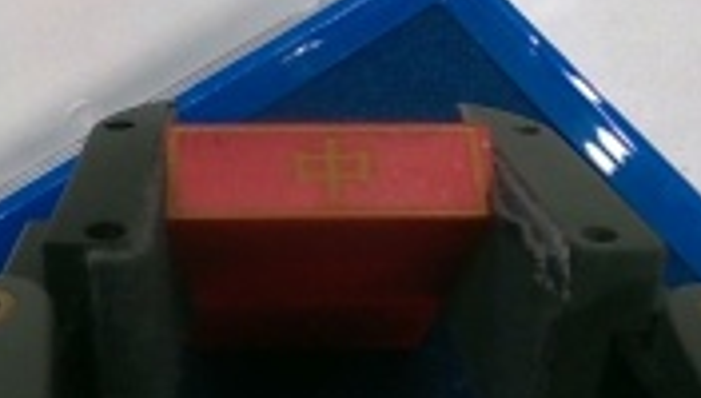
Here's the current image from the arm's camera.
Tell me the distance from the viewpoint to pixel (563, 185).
0.092 m
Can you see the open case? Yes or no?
yes
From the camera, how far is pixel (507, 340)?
0.093 m
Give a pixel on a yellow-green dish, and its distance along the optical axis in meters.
not found
